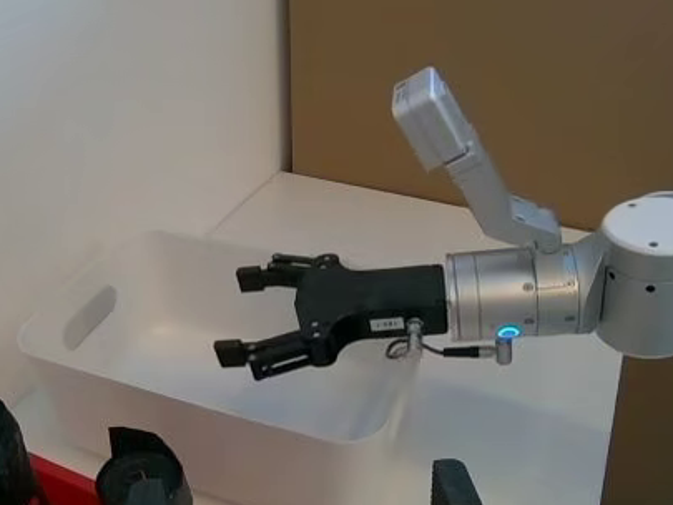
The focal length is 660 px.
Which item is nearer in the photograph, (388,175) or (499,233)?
(499,233)

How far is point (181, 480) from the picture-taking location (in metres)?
0.326

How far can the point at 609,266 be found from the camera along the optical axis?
1.290 feet

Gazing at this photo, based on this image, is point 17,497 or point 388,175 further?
point 388,175

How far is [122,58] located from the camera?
0.626 meters

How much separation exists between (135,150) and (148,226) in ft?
0.305

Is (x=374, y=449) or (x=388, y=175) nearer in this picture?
(x=374, y=449)

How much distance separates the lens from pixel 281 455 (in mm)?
440

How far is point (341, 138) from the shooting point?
0.933 m

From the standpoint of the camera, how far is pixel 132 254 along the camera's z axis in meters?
0.611

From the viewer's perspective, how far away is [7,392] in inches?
22.60

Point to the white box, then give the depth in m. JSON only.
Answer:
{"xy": [155, 369], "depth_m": 0.625}

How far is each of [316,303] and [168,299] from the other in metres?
0.284

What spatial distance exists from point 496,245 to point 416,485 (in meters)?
0.378

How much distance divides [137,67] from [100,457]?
1.243 feet

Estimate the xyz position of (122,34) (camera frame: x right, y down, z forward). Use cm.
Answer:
(-20.6, -21.0, 61.9)

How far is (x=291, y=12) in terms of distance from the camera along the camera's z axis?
883mm

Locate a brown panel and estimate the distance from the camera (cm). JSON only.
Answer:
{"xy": [535, 37], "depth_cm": 77.3}

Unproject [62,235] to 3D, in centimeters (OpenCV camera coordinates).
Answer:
(-26.0, -1.7, 60.0)
